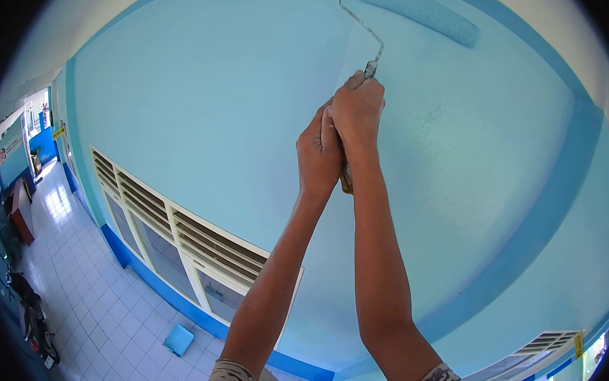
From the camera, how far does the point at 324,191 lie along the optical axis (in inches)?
11.01

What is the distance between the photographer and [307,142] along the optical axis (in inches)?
10.89

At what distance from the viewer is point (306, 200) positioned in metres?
0.279

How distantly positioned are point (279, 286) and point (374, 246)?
0.133 m

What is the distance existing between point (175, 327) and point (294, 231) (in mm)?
2714

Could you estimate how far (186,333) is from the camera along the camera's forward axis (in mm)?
1770

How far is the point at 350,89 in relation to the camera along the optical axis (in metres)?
0.245

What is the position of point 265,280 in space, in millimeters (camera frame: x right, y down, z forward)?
(-54, 121, 266)

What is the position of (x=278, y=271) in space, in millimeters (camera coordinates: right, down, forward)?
(-34, 104, 262)

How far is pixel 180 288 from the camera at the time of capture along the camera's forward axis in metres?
1.578

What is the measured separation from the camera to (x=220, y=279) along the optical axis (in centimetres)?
96.2

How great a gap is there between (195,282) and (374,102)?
4.683 ft

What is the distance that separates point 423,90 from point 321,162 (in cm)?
27.2

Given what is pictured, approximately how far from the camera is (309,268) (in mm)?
691

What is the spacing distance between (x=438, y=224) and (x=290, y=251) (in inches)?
14.40

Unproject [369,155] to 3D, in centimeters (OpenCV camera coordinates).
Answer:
(7.4, -4.0, 23.5)

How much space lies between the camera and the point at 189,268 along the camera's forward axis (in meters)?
1.128
